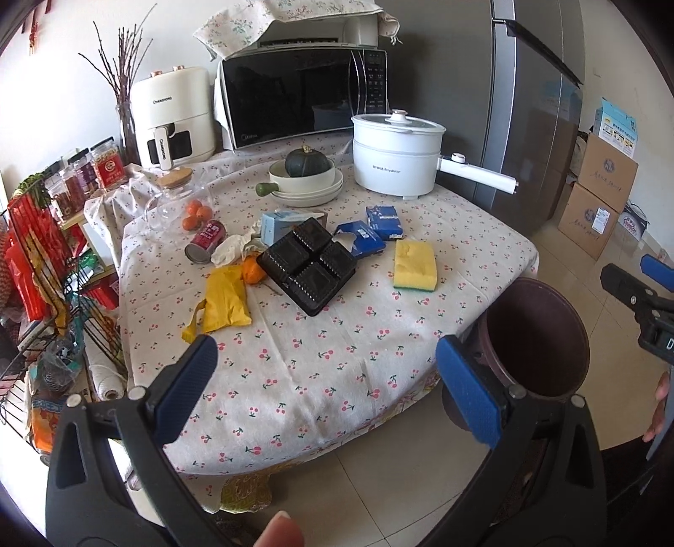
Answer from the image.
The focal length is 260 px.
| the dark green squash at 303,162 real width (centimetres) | 9.4 |
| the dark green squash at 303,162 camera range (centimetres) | 52.9 |
